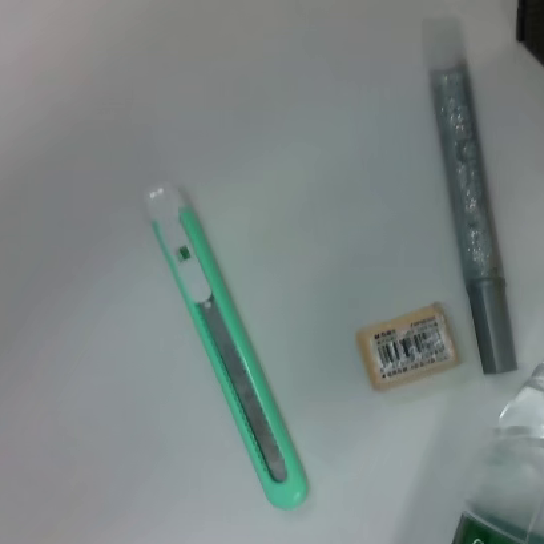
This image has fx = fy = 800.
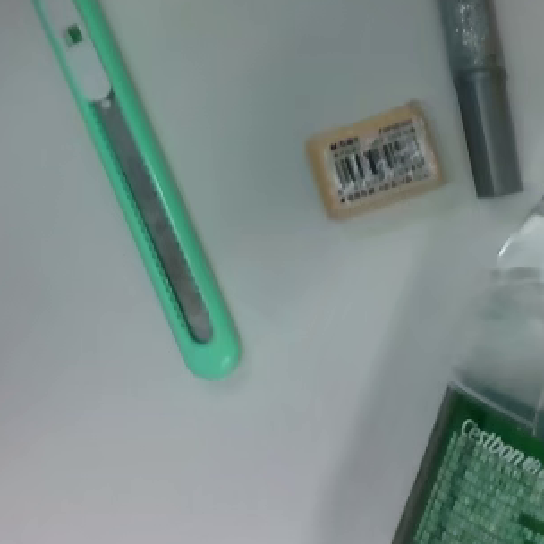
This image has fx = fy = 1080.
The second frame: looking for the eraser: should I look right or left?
right
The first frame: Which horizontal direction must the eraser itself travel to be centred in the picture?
left
